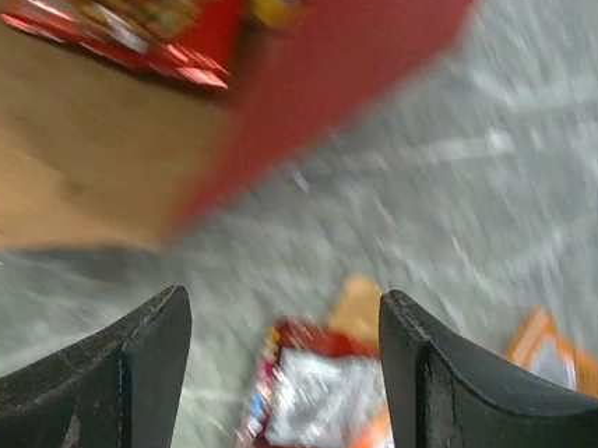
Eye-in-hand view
[request] Is the red packet at <162, 14> less than 500 millimeters from where the fingers end?
[reply] yes
[request] Moving forward 50 millimeters along where it's aimed, does the hand stay short of the tan packet at <544, 352>?
[reply] yes
[request] Work out how far left or right the tan packet at <544, 352> is from the claw. Tell me briefly.
[reply] Probably 166 millimeters right.
